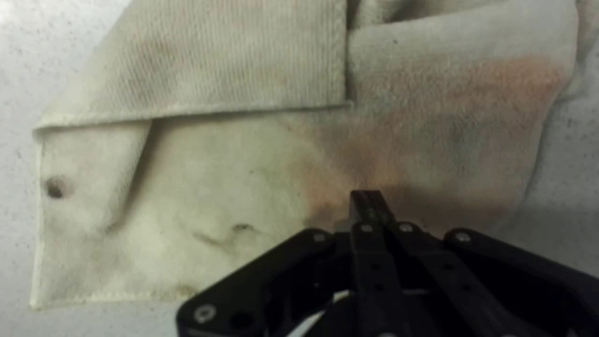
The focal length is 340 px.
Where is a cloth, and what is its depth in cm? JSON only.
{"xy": [246, 108], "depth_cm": 17.0}
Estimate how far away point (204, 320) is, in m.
0.084
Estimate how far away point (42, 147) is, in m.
0.195
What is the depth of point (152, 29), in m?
0.156
